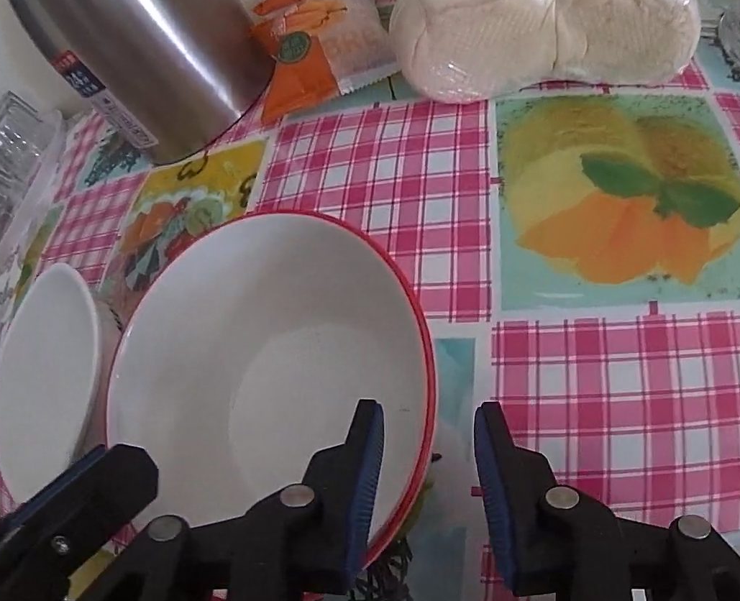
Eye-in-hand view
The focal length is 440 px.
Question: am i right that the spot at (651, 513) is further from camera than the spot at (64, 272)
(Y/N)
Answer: N

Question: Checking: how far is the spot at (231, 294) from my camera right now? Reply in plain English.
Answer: It's 16 centimetres away.

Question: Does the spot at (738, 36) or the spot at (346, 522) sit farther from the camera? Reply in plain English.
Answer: I'd go with the spot at (738, 36).

